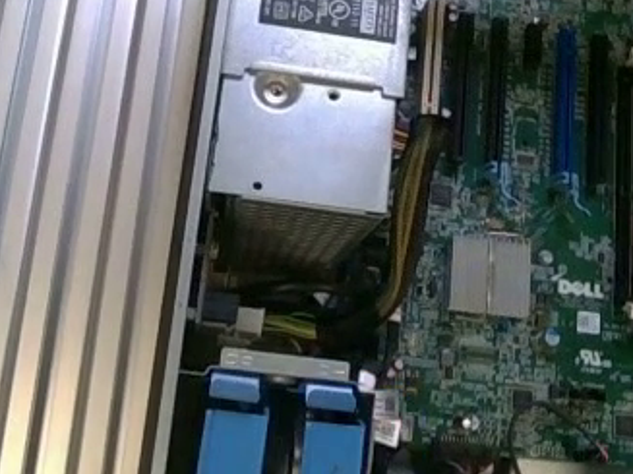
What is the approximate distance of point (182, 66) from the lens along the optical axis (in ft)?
1.445

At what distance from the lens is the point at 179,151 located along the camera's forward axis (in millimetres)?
430

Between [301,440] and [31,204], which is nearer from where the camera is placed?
[301,440]

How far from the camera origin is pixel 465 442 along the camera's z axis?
1.301 feet

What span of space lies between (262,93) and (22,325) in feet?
0.711

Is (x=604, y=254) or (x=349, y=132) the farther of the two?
(x=604, y=254)

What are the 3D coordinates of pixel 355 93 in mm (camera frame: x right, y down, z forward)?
(14, -51, 270)

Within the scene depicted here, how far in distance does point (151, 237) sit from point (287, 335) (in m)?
0.131

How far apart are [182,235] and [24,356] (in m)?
0.197

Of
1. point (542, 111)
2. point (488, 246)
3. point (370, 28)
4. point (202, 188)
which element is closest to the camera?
point (202, 188)

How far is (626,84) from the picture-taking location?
44.8cm

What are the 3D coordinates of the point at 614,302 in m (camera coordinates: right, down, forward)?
(0.164, 0.036, 0.422)

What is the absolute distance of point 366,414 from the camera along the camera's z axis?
26.2 centimetres

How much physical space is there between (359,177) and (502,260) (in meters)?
0.174

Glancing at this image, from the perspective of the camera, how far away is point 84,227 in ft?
1.366

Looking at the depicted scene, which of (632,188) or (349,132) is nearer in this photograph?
(349,132)

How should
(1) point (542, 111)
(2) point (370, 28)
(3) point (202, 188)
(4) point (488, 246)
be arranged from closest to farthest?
1. (3) point (202, 188)
2. (2) point (370, 28)
3. (4) point (488, 246)
4. (1) point (542, 111)

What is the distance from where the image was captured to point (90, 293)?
0.410 meters

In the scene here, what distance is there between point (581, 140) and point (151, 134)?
24.6 cm

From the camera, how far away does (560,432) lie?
1.330 ft

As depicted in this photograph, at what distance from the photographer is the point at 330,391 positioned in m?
0.256

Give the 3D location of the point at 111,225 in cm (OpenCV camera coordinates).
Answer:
(-11.4, -0.6, 41.9)

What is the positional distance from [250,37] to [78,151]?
0.633 feet
